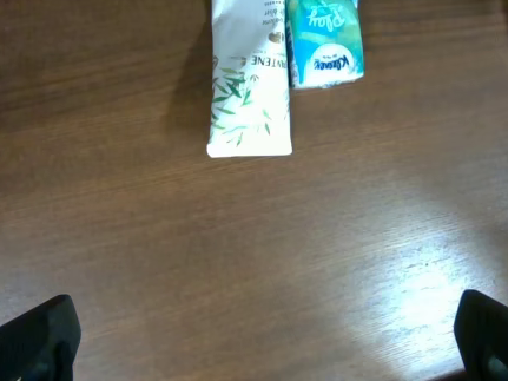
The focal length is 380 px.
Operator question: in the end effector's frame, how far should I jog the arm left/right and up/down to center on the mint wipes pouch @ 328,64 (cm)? right 4.4 / up 2.4
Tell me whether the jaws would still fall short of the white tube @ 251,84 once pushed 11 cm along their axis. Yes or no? Yes
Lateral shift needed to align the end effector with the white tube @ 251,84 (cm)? left 1.2
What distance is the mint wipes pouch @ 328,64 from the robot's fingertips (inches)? 9.0
